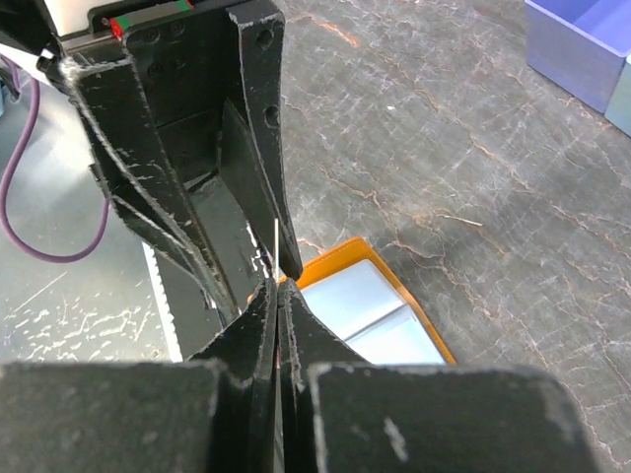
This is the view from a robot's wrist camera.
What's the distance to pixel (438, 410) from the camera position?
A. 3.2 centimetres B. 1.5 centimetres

A. 3.2 centimetres

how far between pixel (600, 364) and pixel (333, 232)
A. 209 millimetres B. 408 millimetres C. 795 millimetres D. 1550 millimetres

A. 209 millimetres

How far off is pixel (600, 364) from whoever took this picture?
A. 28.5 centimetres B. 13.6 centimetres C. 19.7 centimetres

A. 28.5 centimetres

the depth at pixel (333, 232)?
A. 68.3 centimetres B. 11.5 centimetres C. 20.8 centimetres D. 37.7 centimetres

D. 37.7 centimetres

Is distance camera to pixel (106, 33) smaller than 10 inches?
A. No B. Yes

B. Yes

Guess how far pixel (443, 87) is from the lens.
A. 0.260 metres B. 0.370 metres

B. 0.370 metres

